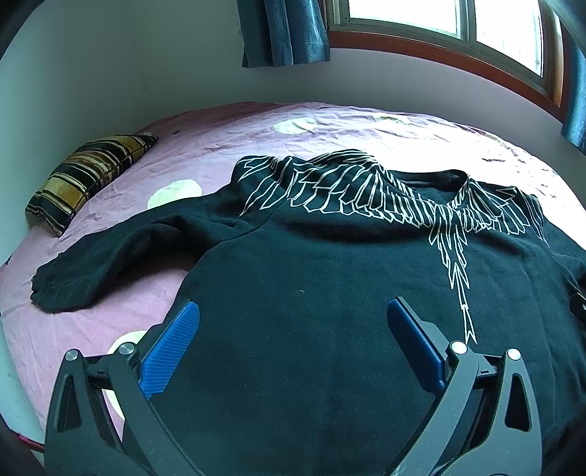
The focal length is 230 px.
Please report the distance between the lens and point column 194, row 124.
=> Close to 57.6 cm.
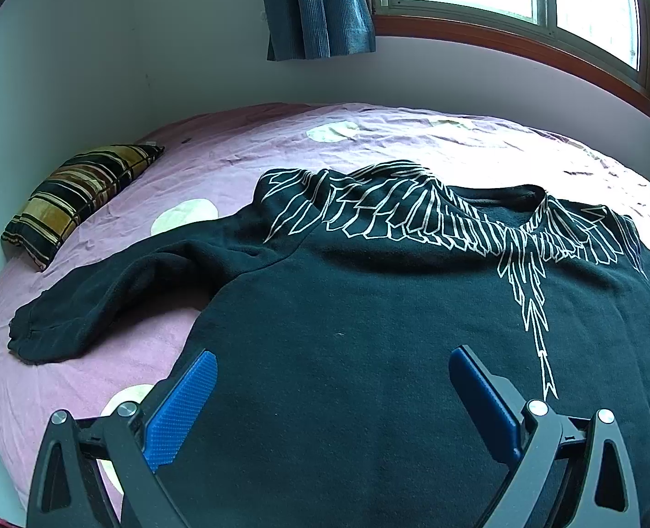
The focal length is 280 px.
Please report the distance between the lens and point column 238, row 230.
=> Close to 29.5 cm.
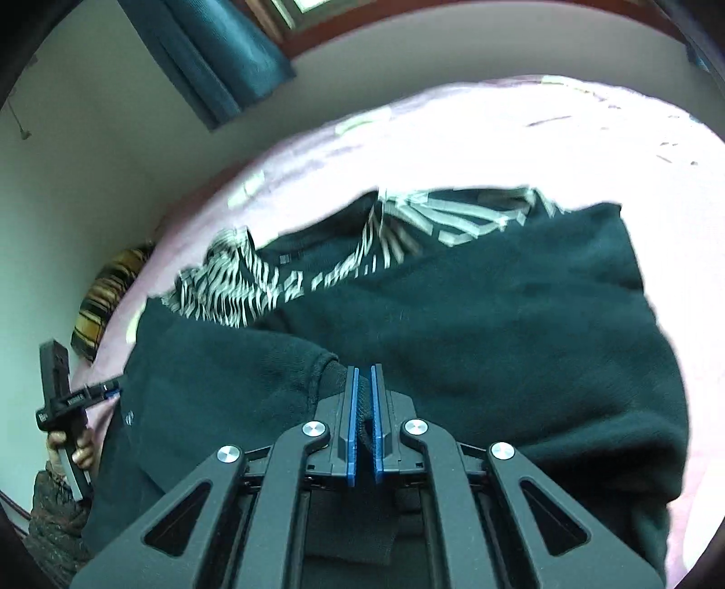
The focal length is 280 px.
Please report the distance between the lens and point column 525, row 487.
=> Close to 5.1 cm.
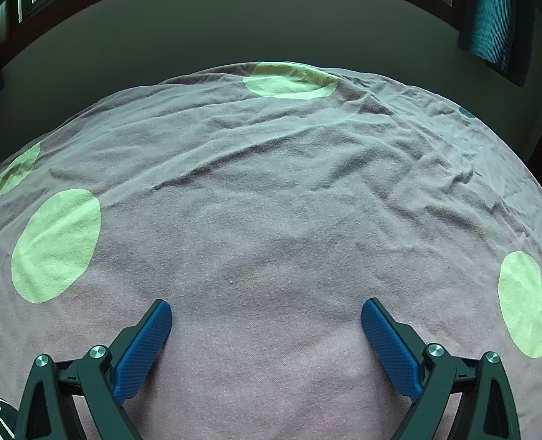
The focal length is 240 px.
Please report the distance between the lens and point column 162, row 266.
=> Close to 10.0 cm.
